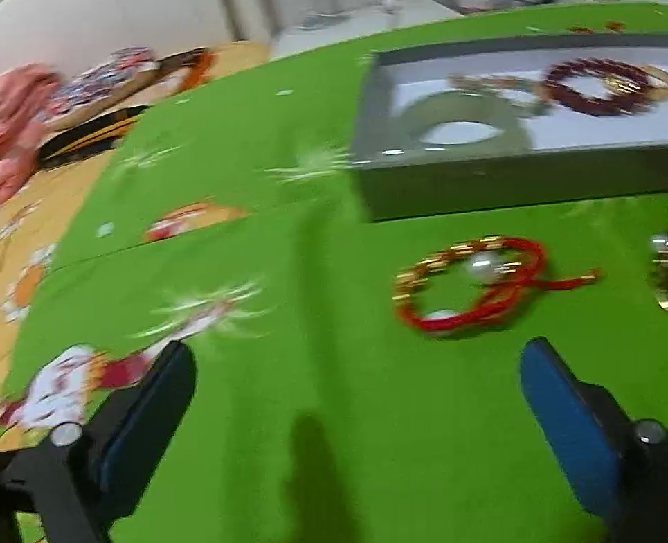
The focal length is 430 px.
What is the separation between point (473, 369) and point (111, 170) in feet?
1.195

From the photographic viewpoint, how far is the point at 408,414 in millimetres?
144

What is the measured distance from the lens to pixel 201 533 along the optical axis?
129mm

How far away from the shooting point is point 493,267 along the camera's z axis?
0.543ft

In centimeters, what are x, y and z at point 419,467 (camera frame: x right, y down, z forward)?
(2.7, 6.5, 13.0)

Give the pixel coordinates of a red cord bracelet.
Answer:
[457,321]

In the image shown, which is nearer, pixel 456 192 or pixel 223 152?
pixel 456 192

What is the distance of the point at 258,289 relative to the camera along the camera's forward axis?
0.669ft

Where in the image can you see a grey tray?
[568,183]

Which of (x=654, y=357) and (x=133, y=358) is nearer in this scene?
(x=654, y=357)

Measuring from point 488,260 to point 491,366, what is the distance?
1.75 inches

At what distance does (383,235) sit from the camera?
0.208m

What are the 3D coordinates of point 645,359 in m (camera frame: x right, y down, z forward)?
(0.114, 0.036, 0.126)

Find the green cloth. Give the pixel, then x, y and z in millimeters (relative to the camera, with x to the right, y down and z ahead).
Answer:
[360, 467], at (8, 67, 135)

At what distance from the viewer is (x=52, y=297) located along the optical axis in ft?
0.821

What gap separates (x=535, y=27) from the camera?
37.0 centimetres

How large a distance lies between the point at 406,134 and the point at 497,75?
0.423ft

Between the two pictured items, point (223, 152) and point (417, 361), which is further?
point (223, 152)

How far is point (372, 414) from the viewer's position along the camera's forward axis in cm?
14.8

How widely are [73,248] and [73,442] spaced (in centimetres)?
26.6
